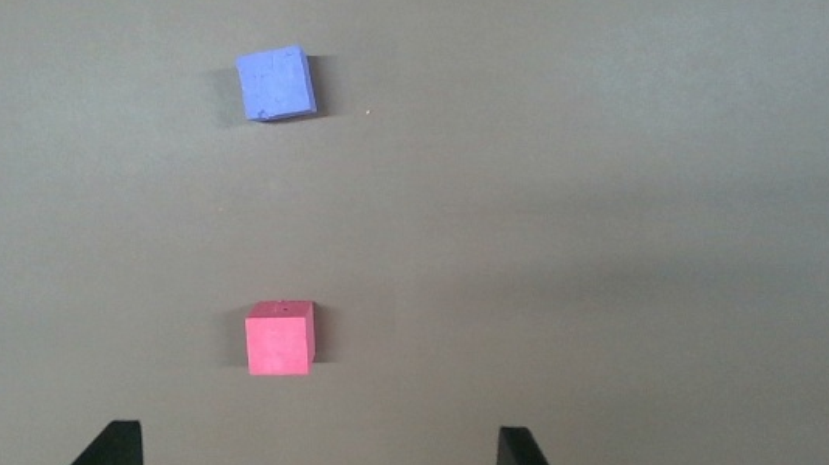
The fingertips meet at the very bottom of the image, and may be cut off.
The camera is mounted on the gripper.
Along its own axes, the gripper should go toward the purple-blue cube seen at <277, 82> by 0.07 metres left and 0.17 metres up.
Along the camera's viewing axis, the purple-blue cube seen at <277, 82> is 0.56 metres out.
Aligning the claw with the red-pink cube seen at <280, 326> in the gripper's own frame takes 0.07 metres left and 0.07 metres down.
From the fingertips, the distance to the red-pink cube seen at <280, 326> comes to 0.43 metres.
